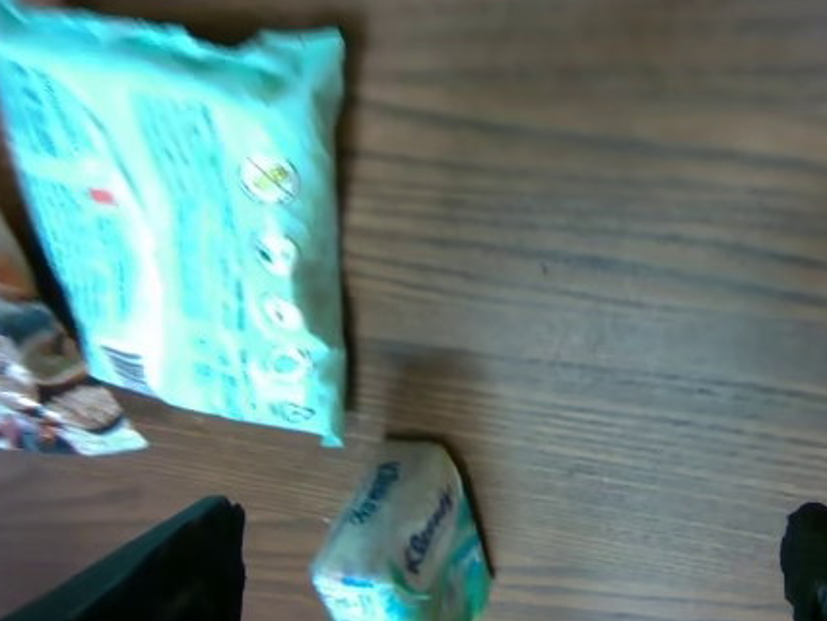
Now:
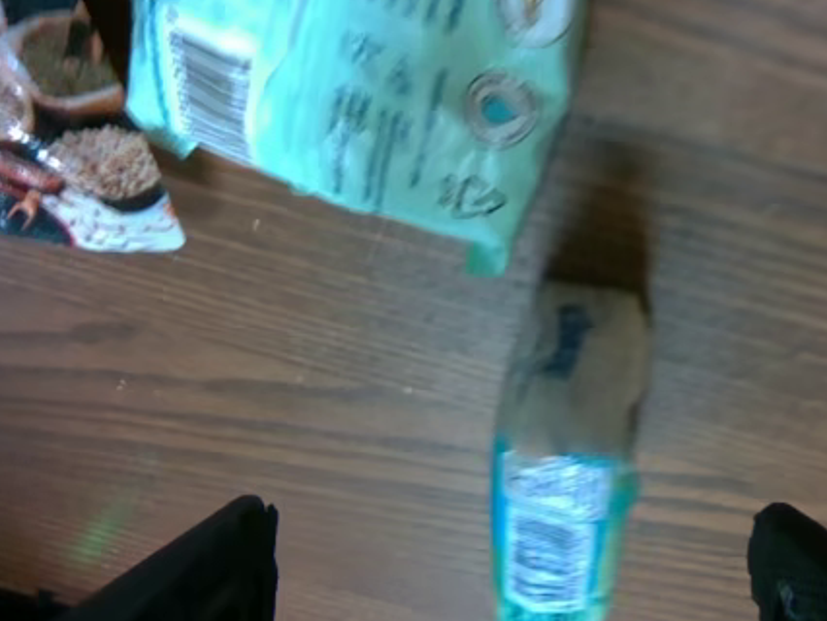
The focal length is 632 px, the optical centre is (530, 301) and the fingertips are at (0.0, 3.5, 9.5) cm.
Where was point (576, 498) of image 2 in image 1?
[363, 608]
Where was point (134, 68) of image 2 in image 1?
[88, 358]
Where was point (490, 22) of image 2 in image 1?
[264, 322]
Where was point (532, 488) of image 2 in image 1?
[335, 602]
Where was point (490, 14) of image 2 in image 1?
[262, 319]
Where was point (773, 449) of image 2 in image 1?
[591, 543]
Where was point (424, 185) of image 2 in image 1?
[260, 407]
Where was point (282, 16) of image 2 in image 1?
[154, 333]
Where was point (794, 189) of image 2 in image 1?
[516, 369]
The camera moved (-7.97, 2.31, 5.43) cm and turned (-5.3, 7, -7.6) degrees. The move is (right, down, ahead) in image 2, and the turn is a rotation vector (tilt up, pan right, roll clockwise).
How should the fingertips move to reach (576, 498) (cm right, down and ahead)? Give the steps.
Same point in image 1: (363, 608)
Lens distortion: small
Corrected for the turn = (363, 608) rotated by (5.3, -7, 7.6) degrees = (249, 521)
Disparity in x = 249 - 576 = -327 px
Pixels from centre = 249 - 530 = -281 px
Depth = (focal length · move right - pixels from centre · move ahead) / disparity = (632 · (-7.97) - (-281) · 5.43) / (-327) = (-5037.04 - (-1525.83)) / (-327) = -3511.21 / (-327) = 10.7 cm
Right of the camera = (x - centre x) · depth / focal length = (576 - 530) · 10.7 / 632 = 0.8 cm
Down from the camera = (y - centre y) · depth / focal length = (498 - 301) · 10.7 / 632 = 3.3 cm
Offset = (right, down, depth) - fingertips = (0.8, 3.3, 10.7) - (0.0, 3.5, 9.5) = (0.8, -0.2, 1.2) cm
Would closing now pinch that exact spot? maybe
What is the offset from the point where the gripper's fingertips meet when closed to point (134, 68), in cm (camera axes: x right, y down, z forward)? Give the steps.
Same point in image 1: (88, 358)
Lens distortion: small
Corrected for the turn = (88, 358) rotated by (5.3, -7, 7.6) degrees = (-39, 232)
Disparity in x = -39 - 134 = -173 px
Pixels from centre = -39 - 530 = -569 px
Depth = (focal length · move right - pixels from centre · move ahead) / disparity = (632 · (-7.97) - (-569) · 5.43) / (-173) = (-5037.04 - (-3089.67)) / (-173) = -1947.37 / (-173) = 11.3 cm
Right of the camera = (x - centre x) · depth / focal length = (134 - 530) · 11.3 / 632 = -7.1 cm
Down from the camera = (y - centre y) · depth / focal length = (68 - 301) · 11.3 / 632 = -4.2 cm
Offset = (right, down, depth) - fingertips = (-7.1, -4.2, 11.3) - (0.0, 3.5, 9.5) = (-7.1, -7.7, 1.8) cm
Would closing now pinch that exact spot? no
